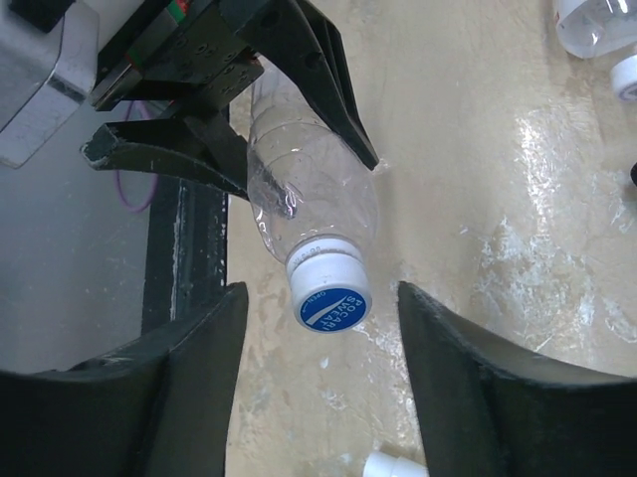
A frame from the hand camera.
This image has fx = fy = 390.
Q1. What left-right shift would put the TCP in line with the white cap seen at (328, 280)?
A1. For the white cap seen at (328, 280): 2 mm right.

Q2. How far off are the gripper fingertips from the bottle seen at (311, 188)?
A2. The fingertips are 45 mm from the bottle seen at (311, 188).

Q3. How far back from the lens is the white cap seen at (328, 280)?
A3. The depth is 136 mm.

